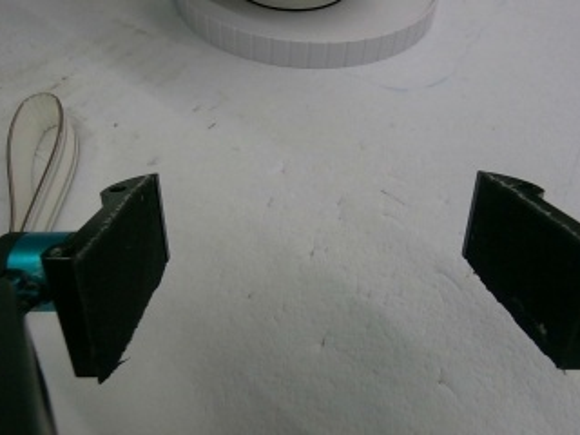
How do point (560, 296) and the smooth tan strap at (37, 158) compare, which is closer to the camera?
Point (560, 296) is closest.
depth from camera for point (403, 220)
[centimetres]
15.4 cm or so.
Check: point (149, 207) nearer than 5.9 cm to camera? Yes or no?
No
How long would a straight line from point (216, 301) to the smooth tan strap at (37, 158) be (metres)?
Close to 0.100 m.
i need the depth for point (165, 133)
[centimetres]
Around 17.7 cm.
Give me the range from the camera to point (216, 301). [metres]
It's about 0.132 m away.
